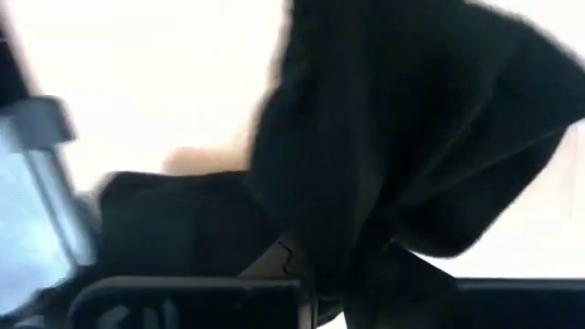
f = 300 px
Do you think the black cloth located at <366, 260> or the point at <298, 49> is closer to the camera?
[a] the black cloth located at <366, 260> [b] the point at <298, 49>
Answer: a
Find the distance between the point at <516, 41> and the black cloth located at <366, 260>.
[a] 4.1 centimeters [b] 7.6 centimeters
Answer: b
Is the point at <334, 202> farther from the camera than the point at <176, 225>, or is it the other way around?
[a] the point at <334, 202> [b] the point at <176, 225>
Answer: b
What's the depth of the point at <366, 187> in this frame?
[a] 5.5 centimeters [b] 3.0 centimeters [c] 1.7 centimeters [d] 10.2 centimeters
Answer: d
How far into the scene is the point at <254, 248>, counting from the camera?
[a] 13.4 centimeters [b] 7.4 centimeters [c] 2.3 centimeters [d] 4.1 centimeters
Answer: a
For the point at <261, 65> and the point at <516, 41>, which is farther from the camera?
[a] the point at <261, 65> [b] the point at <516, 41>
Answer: a
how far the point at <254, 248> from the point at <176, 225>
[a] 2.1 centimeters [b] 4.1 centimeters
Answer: b
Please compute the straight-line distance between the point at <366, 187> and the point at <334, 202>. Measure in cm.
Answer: 1.2 centimeters.
